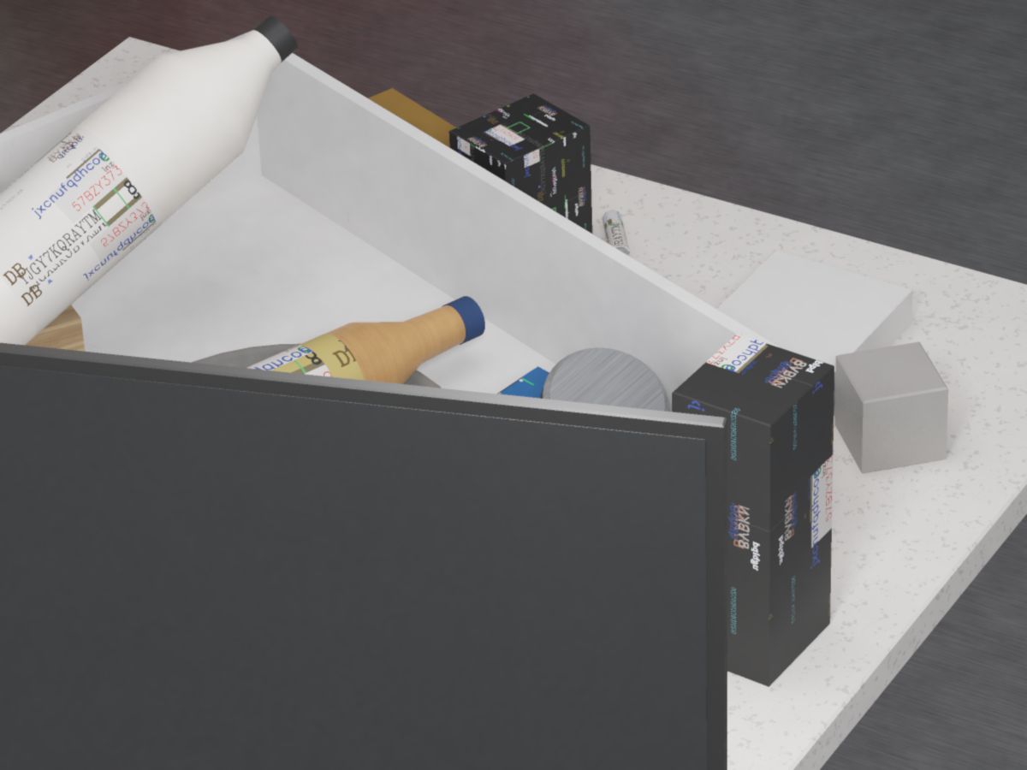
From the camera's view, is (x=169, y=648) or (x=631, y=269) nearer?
(x=169, y=648)

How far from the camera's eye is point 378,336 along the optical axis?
2.68 meters

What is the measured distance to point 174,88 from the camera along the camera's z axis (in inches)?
105.70

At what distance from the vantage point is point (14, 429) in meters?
1.99

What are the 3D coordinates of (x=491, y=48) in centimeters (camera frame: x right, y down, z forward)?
(-2.5, -38.6, 453.9)

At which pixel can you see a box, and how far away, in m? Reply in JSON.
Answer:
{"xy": [772, 497], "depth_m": 2.380}

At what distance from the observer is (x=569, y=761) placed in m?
2.03

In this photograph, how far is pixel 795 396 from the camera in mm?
2373

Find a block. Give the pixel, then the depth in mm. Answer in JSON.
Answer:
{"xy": [891, 407], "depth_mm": 2619}

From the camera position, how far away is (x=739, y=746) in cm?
241.3

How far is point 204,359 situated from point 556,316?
24.6cm

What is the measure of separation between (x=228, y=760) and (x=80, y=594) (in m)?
0.12

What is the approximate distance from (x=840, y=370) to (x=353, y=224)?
17.02 inches

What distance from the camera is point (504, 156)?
108.63 inches

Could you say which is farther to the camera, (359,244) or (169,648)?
(359,244)

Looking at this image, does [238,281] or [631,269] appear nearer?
[631,269]

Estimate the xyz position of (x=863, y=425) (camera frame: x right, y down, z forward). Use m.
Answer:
(0.232, 0.027, 2.622)

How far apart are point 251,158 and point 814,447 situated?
0.71 m

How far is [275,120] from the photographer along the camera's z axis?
293.7cm
